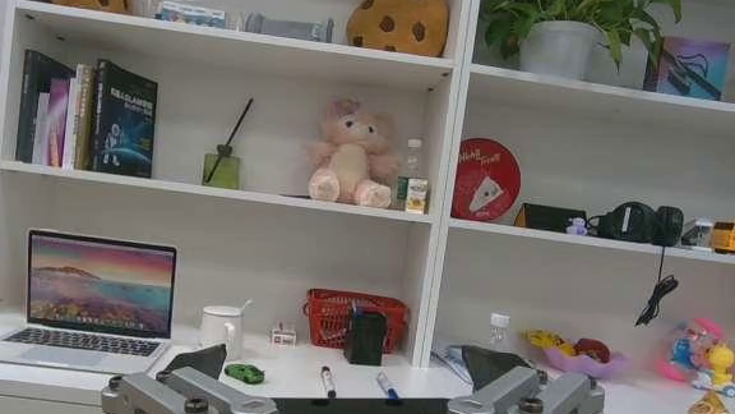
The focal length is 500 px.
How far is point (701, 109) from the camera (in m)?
1.14
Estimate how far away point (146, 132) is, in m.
1.27
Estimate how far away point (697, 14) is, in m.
1.30
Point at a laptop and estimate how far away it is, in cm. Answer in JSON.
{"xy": [98, 293], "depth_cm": 101.9}
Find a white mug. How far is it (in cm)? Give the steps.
Position in the image: (220, 320)
Opposite edges: (200, 332), (241, 333)
Size in pixels = sqrt((241 - 200)^2 + (333 - 332)^2) = 41 px
Physical size: about 8.4 cm
Distance = focal length * physical size / size in pixels = 500 * 8.4 / 41 = 102.4 cm
